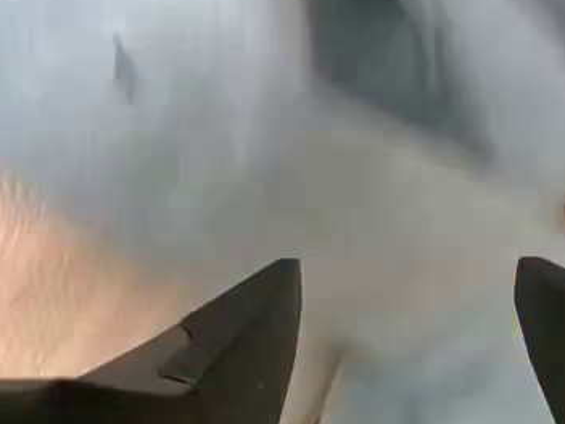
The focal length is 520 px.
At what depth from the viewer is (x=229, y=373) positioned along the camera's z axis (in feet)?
0.210

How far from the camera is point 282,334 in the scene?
7.6cm

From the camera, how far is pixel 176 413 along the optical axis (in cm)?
4.8

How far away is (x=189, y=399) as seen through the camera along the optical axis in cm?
6.0

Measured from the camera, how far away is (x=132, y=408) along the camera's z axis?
4.2cm

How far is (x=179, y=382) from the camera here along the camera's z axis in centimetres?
6.2

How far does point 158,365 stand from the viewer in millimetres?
67

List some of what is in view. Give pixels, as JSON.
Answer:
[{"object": "cloth", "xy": [374, 189]}]

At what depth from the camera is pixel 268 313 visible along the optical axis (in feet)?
0.276
